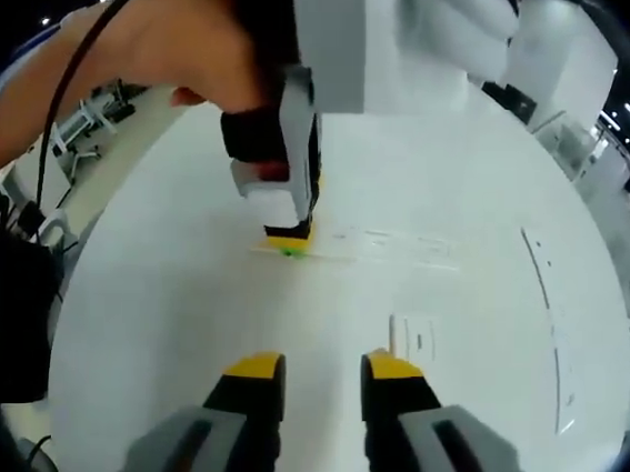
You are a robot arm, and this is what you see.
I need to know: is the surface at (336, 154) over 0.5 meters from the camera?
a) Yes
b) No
b
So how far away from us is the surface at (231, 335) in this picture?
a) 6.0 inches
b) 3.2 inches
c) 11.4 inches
a
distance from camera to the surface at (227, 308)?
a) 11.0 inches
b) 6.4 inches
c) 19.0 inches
b
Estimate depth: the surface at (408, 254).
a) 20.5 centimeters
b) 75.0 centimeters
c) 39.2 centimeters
a
